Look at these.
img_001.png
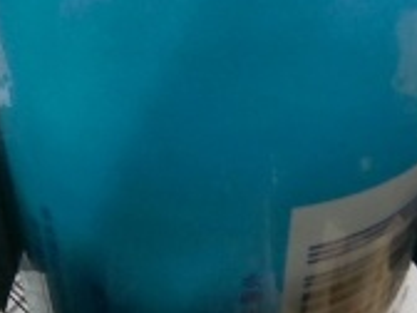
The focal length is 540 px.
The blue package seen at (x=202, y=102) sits 5.7cm from the camera.
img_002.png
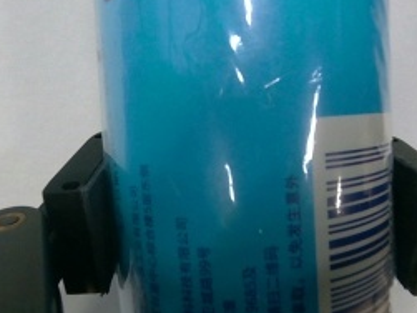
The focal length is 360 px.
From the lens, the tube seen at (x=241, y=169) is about 5.8cm away.
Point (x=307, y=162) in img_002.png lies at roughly 5.8cm from the camera.
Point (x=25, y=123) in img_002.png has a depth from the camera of 11.3cm.
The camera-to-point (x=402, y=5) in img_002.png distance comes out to 12.0cm.
